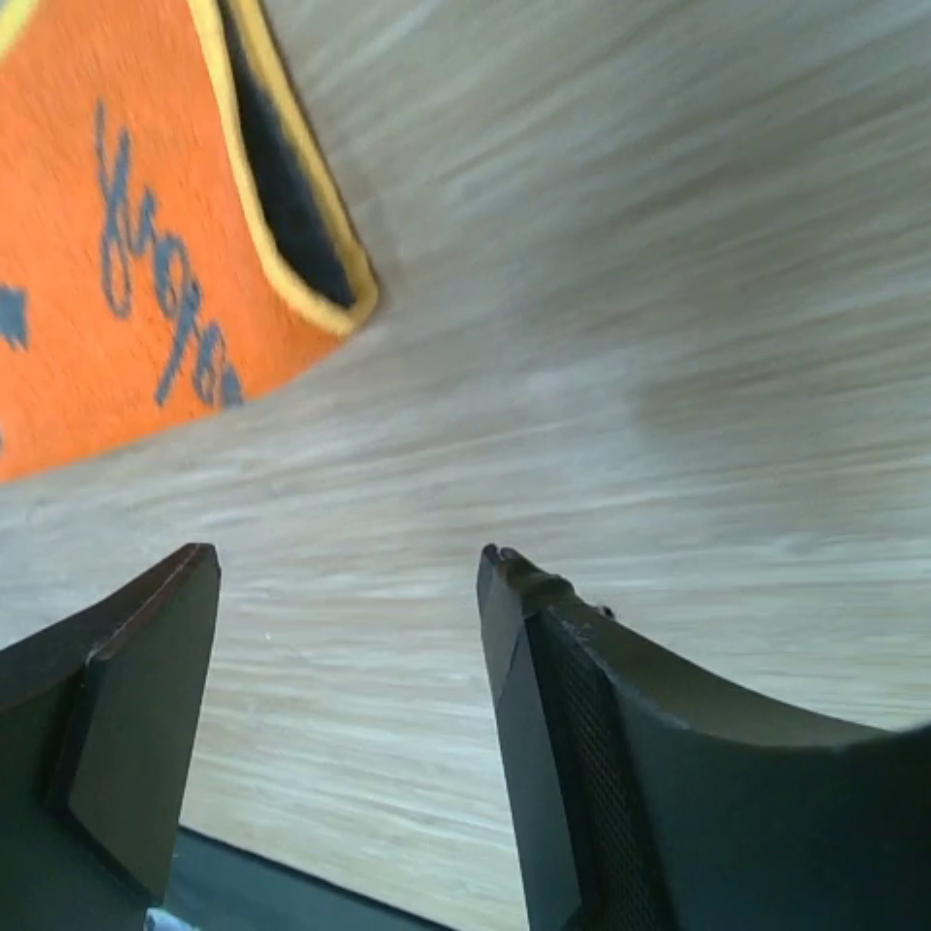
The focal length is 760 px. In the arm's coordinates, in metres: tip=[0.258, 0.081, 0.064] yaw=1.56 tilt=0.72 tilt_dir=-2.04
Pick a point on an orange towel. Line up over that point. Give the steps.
Orange towel: pixel (117, 253)
Going straight down, the gripper lands at: (487, 442)
Error right in the picture ≈ -0.129 m
Error up in the picture ≈ 0.023 m
Picture right, in the arm's axes = (cos(yaw), sin(yaw)) = (cos(1.56), sin(1.56)) = (0.011, 1.000)
Picture up, in the arm's axes = (-sin(yaw), cos(yaw)) = (-1.000, 0.011)
Move = error right × picture right + error up × picture up = -0.129 × (0.011, 1.000) + 0.023 × (-1.000, 0.011) = (-0.024, -0.129) m
New position = tip + move = (0.258, 0.081) + (-0.024, -0.129) = (0.234, -0.048) m
Length of the move = √((-0.024)² + (-0.129)²) = 0.131 m
Lined up already (within 0.02 m)? 0.131 ≥ 0.02, so no
